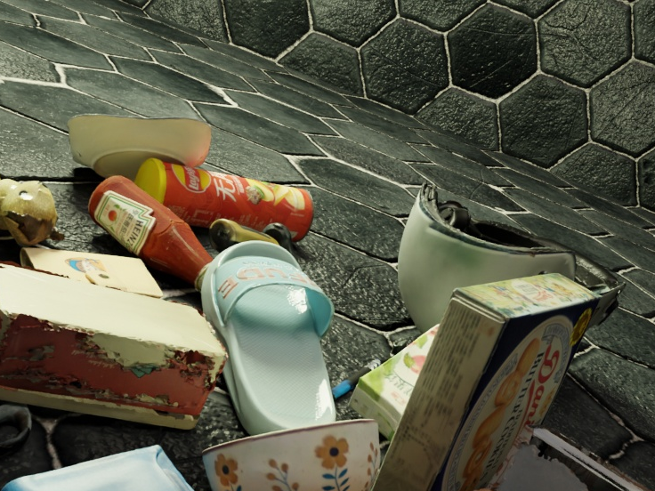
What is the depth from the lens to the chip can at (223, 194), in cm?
98.1
